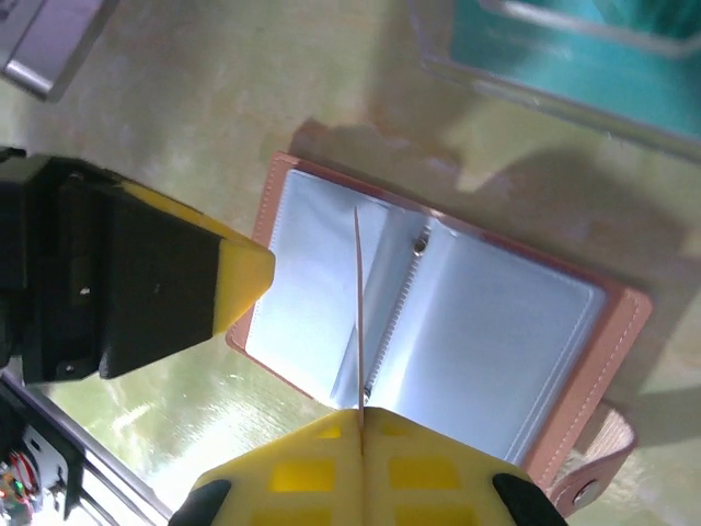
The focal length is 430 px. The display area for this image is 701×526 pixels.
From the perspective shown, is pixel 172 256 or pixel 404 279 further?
pixel 404 279

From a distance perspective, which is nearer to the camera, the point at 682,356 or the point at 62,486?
the point at 682,356

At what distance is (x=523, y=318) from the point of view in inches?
5.76

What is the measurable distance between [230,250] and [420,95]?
93mm

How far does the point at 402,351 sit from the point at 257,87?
0.139 metres

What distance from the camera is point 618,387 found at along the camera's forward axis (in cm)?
14.6

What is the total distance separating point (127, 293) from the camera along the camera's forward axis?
128 mm

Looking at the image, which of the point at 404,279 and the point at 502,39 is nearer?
the point at 502,39

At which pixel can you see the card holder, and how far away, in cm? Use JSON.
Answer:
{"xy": [460, 329], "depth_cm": 15.7}

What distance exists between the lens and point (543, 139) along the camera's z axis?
0.147 metres

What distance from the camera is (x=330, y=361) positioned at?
189 millimetres

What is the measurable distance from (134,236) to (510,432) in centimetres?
14.3

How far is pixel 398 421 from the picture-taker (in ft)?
0.273

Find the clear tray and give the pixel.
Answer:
[515, 96]

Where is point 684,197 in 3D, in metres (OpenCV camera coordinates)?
(0.102, -0.020, 0.131)

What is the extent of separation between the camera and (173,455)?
27.4 cm

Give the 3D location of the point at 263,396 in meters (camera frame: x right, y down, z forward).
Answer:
(-0.048, 0.071, 0.228)

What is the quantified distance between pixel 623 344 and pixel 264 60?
0.187 m

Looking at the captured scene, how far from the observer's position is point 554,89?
136 mm
